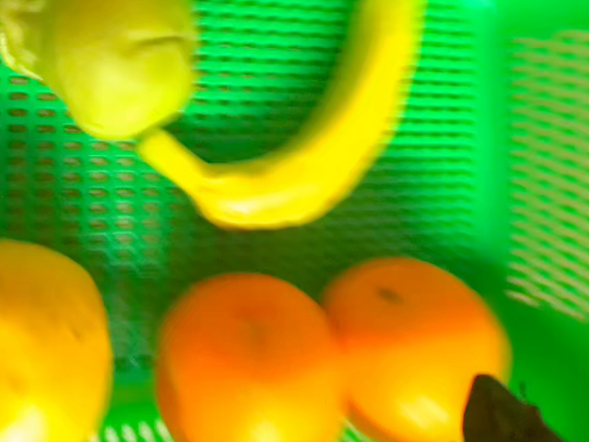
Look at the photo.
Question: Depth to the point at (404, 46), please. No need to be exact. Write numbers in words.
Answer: twenty-four centimetres

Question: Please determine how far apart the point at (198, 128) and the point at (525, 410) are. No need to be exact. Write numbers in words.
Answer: eighteen centimetres

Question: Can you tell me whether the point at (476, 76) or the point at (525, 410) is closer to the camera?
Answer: the point at (525, 410)

